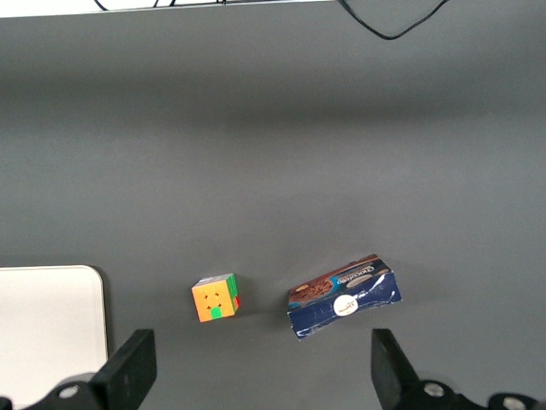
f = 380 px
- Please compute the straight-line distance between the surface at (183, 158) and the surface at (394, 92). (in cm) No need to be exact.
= 36
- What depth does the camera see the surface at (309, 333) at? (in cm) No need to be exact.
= 52
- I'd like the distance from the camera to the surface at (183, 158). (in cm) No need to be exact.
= 63
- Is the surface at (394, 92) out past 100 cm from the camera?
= no
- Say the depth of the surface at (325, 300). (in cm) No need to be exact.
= 52
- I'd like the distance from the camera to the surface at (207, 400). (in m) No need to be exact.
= 0.66
